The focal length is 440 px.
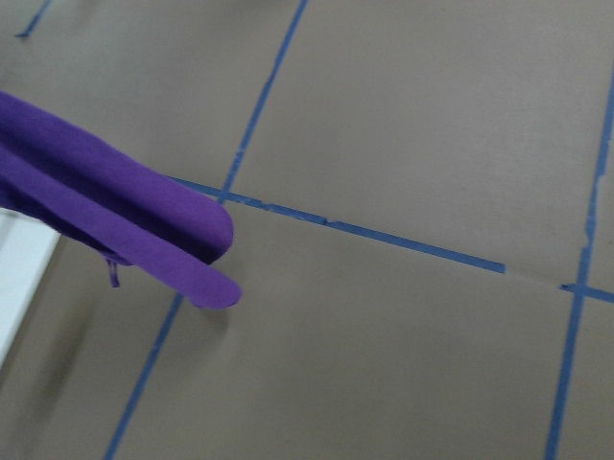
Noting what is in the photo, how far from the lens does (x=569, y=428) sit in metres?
0.403

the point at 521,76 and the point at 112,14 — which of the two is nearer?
the point at 521,76

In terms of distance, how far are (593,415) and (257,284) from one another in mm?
345

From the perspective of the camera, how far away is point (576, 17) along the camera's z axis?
1.793 ft

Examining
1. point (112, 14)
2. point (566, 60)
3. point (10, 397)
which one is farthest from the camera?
point (112, 14)

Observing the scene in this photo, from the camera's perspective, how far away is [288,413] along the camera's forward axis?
0.438 meters

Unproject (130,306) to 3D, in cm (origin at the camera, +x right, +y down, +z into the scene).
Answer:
(-19.8, 8.7, 49.7)

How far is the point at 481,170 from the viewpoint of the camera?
49.7 centimetres

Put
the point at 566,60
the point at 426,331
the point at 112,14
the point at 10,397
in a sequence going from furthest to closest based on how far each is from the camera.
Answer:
the point at 112,14 → the point at 566,60 → the point at 10,397 → the point at 426,331

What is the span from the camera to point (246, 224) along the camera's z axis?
1.680 feet

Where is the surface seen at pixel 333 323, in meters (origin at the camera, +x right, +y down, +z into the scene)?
(0.026, 0.099, 0.462)

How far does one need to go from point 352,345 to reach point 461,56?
377 millimetres

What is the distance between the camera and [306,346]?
457mm

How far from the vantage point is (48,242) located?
1.766 ft

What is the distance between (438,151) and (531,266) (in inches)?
6.29

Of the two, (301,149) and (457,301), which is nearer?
(457,301)

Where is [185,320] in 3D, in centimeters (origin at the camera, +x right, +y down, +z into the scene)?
(-13.3, 10.0, 48.3)

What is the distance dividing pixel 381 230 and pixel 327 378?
0.545ft

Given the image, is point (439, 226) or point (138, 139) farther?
point (138, 139)

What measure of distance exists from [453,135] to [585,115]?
14.8 centimetres

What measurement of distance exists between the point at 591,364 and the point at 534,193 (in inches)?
7.08

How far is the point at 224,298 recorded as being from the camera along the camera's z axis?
1.494 ft

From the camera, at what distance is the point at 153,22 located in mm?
638
